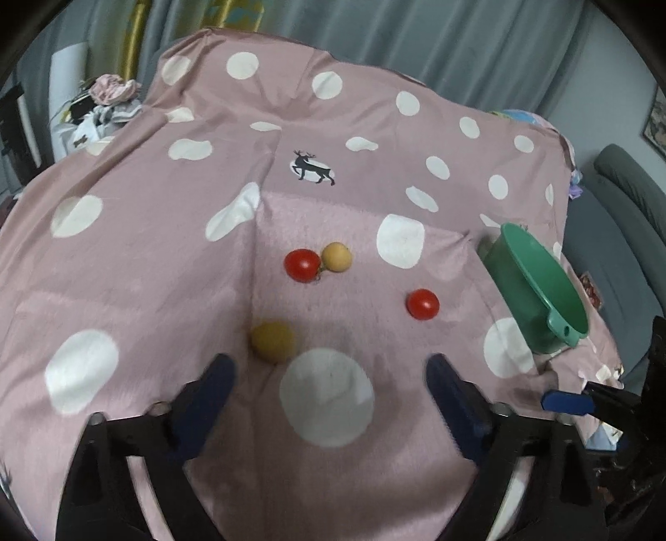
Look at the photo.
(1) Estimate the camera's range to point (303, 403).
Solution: 15.2 cm
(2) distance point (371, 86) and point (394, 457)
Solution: 64.7 cm
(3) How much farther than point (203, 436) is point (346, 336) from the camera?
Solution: 12.8 cm
